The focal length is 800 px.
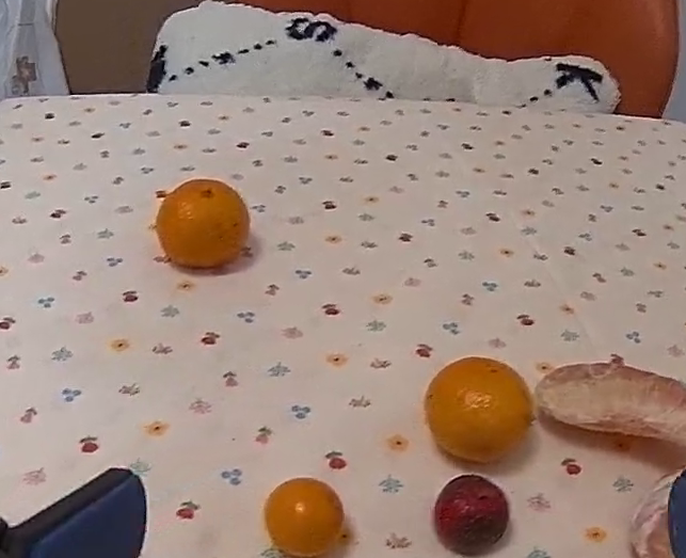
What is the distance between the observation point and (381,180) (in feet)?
1.464

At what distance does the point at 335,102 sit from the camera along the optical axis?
527 millimetres

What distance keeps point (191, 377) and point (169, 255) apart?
71mm

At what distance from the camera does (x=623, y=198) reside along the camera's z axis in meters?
0.467

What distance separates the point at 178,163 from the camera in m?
0.441

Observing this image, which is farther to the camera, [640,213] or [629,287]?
[640,213]

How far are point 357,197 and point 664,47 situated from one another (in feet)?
1.540

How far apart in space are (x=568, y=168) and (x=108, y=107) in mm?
298

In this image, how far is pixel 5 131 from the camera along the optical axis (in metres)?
0.451

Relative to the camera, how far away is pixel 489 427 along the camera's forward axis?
26.7cm

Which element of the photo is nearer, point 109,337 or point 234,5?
point 109,337

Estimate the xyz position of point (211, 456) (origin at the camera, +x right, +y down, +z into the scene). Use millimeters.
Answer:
(-47, 62, 274)

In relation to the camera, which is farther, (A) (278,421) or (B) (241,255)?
(B) (241,255)

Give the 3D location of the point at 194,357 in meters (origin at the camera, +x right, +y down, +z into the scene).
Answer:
(-0.059, 0.031, 0.314)

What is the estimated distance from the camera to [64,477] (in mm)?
257

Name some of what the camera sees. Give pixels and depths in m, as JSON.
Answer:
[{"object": "dark red fruit", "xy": [472, 514], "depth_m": 0.244}, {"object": "white cushion", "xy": [379, 61], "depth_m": 0.768}]

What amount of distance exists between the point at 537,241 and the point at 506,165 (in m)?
0.085

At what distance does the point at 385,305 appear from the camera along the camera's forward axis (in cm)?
35.4
